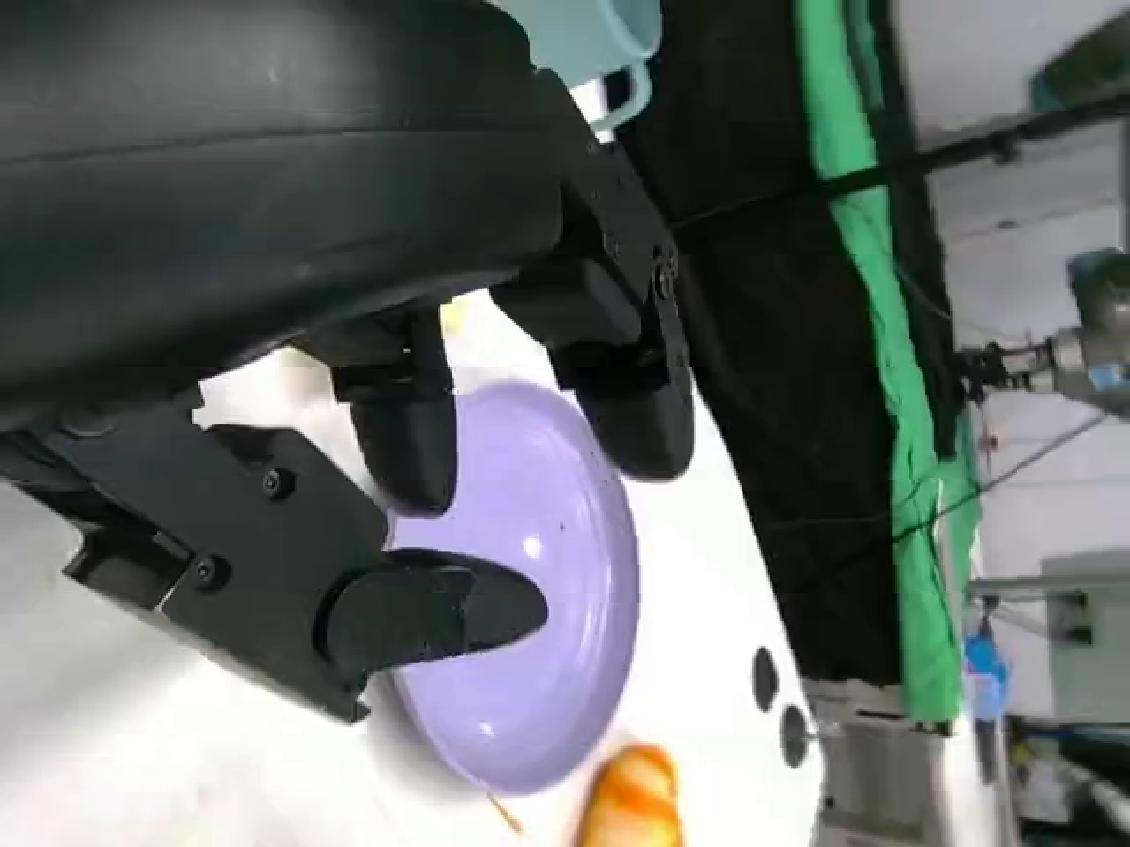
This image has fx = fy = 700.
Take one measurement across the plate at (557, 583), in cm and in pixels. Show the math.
Actual size ≈ 19.2 cm
Edge pixels: (514, 378), (519, 794)
Apparent size = √((519 − 514)² + (794 − 378)²) = 416 px
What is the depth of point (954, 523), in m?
1.045
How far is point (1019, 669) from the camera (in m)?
1.766
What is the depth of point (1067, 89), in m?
1.051
